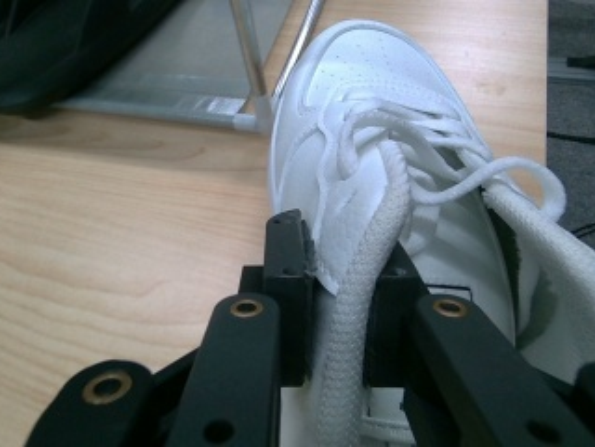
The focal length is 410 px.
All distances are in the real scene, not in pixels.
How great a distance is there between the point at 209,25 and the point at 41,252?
0.741ft

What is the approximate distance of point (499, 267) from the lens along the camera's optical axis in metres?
0.142

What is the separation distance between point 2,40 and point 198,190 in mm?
221

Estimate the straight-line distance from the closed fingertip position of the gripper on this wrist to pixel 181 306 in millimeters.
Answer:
138

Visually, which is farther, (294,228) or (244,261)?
(244,261)

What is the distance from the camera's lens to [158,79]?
0.314 metres

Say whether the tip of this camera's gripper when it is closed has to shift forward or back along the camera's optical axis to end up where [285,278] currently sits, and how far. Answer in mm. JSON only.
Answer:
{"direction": "back", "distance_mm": 34}

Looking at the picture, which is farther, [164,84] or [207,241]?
[164,84]

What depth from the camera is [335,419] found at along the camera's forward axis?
0.080 metres

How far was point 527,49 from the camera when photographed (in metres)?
0.287

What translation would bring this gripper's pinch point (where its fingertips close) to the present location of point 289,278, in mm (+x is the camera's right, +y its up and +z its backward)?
(-9, -4, 34)

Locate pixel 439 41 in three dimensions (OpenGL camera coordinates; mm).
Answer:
(106, 136, -303)

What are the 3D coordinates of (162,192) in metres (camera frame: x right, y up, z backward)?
(-0.089, 0.020, -0.265)

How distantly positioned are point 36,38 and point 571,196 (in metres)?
1.050

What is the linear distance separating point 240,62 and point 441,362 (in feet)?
0.974

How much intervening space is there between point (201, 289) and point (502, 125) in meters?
0.211

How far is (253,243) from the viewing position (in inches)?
9.34

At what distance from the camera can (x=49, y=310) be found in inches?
9.17

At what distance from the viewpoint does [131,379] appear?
5.7 centimetres

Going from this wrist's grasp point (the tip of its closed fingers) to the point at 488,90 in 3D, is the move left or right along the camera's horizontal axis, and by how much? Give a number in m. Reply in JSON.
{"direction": "right", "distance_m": 0.121}

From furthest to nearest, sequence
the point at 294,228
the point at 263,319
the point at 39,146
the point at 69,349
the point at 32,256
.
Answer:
the point at 39,146 → the point at 32,256 → the point at 69,349 → the point at 294,228 → the point at 263,319

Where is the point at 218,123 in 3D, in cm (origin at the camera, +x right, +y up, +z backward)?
(-5.6, 7.0, -28.3)

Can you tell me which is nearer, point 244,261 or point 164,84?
point 244,261

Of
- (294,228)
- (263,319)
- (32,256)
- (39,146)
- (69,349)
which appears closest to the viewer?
(263,319)

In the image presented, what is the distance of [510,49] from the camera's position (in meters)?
0.289

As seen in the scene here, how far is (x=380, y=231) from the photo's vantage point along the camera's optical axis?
8.8cm

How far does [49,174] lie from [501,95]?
0.319 meters
